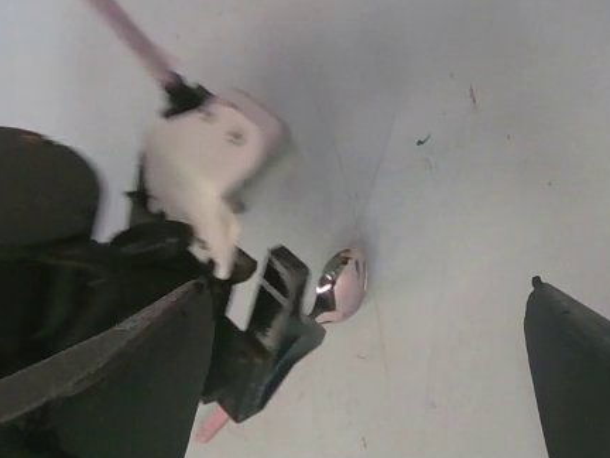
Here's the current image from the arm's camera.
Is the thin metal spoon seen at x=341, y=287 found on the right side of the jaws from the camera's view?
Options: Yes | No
No
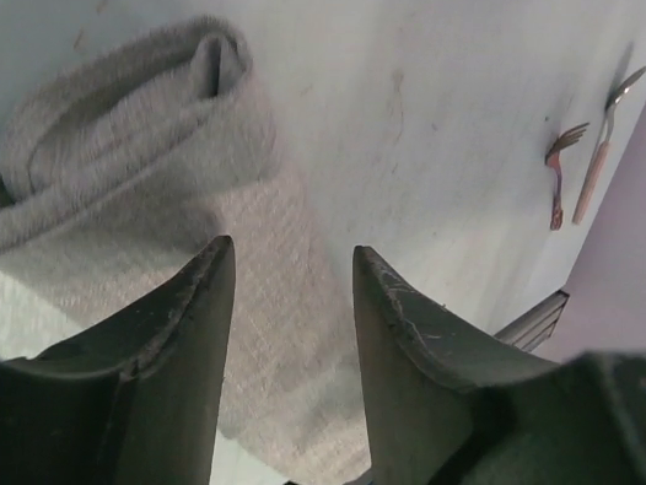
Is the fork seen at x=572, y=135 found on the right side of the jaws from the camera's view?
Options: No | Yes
Yes
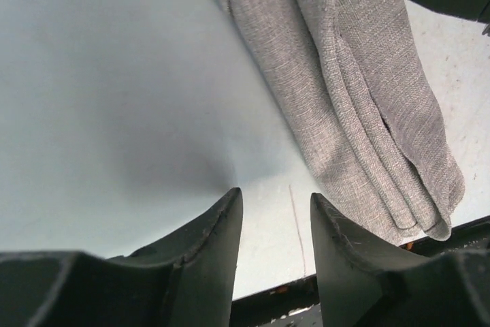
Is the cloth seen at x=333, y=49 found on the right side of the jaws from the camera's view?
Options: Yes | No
Yes
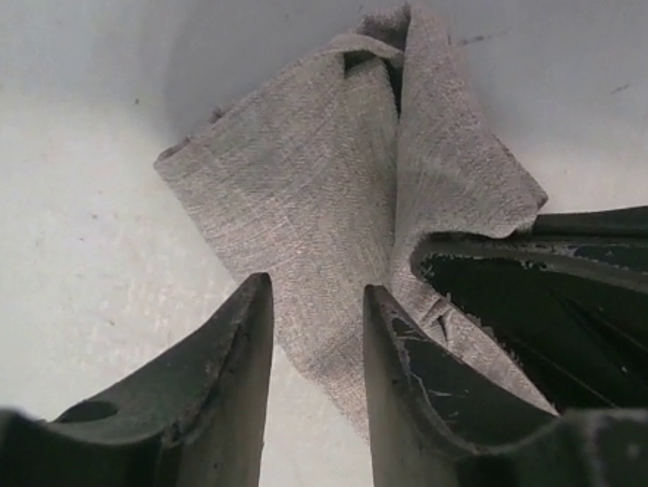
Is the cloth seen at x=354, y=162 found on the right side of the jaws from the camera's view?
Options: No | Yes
Yes
